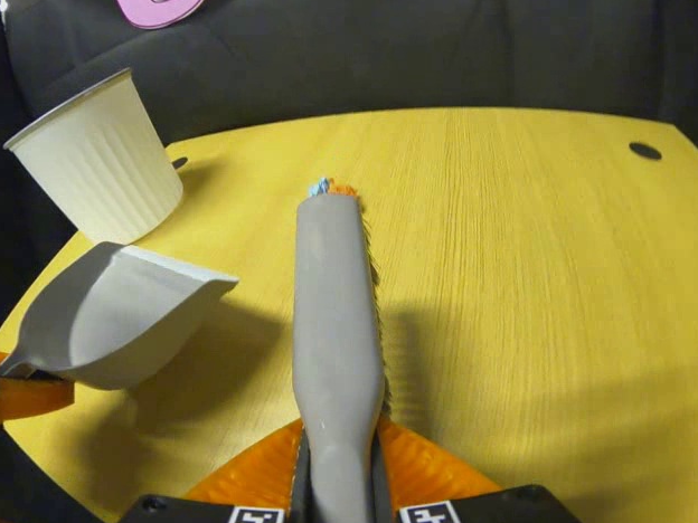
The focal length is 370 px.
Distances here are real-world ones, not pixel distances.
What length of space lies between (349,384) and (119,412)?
0.30 metres

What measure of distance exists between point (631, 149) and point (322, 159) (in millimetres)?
523

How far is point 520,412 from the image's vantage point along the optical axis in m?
0.21

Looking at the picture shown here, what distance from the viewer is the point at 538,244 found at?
1.082ft

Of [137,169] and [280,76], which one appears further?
[280,76]

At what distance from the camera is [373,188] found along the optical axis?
45.9 centimetres

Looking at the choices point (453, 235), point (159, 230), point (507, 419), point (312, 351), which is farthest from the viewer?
point (159, 230)

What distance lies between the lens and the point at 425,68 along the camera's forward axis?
592 millimetres

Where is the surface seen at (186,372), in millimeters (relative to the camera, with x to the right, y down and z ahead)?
(-151, 117, 295)

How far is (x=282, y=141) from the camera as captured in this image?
0.65m

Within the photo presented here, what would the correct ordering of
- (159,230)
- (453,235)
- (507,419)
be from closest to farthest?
(507,419), (453,235), (159,230)

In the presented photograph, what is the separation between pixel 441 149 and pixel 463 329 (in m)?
0.34

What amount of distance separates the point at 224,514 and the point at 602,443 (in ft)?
0.82

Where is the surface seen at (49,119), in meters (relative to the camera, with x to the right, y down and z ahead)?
(-0.395, -0.219, 0.317)

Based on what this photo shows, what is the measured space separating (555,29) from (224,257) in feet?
2.40

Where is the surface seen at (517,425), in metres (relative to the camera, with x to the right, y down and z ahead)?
(0.119, 0.129, 0.209)

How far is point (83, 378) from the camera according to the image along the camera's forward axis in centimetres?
18.0

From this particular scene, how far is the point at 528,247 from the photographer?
12.97 inches

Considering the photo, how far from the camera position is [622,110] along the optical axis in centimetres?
52.9

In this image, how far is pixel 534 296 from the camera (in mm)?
286

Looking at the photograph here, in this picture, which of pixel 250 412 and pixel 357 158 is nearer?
pixel 250 412

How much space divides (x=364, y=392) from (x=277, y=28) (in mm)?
756

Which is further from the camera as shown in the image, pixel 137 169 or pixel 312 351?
pixel 137 169
